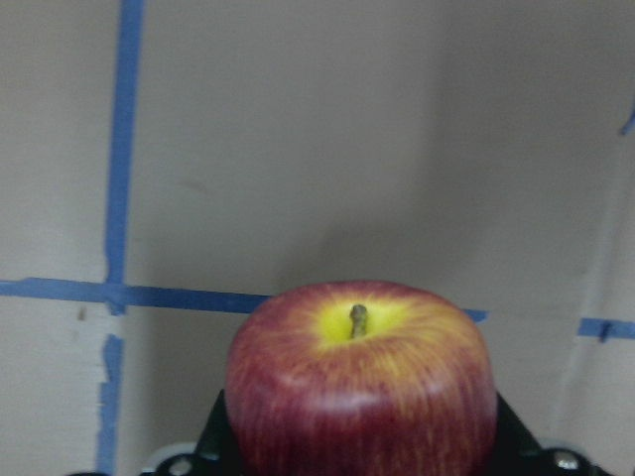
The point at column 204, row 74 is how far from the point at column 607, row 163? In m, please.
about 0.199 m

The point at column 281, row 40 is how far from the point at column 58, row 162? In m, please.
about 0.116 m

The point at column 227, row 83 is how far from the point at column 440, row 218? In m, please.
about 0.119 m

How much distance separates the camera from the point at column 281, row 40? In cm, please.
about 20.7 cm

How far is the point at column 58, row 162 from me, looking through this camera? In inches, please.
about 8.3 in

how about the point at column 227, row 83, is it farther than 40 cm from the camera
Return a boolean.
false

